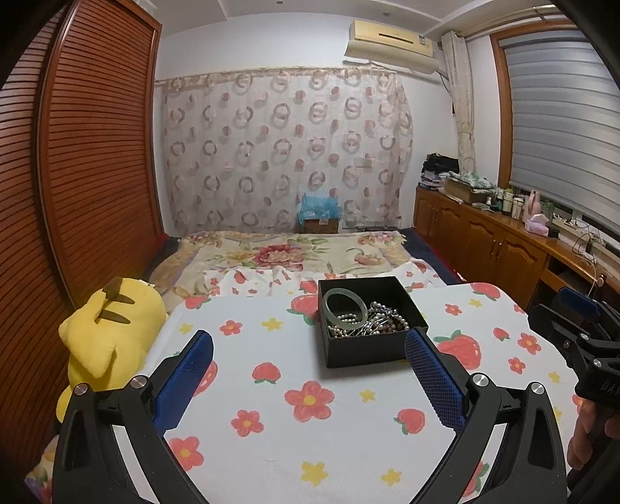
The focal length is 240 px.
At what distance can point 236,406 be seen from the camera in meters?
0.230

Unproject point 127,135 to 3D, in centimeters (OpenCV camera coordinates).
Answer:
(-82.3, -57.9, 72.3)

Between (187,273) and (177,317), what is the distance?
0.668 metres

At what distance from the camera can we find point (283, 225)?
2203mm

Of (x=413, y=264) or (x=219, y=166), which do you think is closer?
(x=413, y=264)

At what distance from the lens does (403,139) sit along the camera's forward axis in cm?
189.6

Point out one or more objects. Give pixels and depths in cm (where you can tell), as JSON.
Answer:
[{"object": "yellow plush toy", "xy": [105, 333]}, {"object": "louvred wardrobe", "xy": [78, 175]}, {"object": "floral blanket", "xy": [295, 252], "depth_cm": 128.1}, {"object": "pale green bangle", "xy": [345, 306]}, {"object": "strawberry-and-flower cloth", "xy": [295, 388], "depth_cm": 25.7}, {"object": "black open box", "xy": [372, 349], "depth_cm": 27.1}]

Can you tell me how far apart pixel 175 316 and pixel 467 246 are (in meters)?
1.810

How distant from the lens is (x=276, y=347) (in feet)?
1.044

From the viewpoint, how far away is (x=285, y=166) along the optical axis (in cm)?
197.1

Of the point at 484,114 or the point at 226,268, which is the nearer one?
the point at 226,268

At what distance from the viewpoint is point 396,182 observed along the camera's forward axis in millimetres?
2071

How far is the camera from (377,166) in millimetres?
2002

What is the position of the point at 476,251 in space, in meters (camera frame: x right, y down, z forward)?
(1.180, -0.091, 1.384)

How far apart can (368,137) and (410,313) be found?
2.023 metres

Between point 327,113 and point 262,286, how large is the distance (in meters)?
1.671

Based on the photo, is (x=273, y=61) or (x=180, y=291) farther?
(x=273, y=61)

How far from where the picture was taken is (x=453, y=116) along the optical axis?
1.771 metres
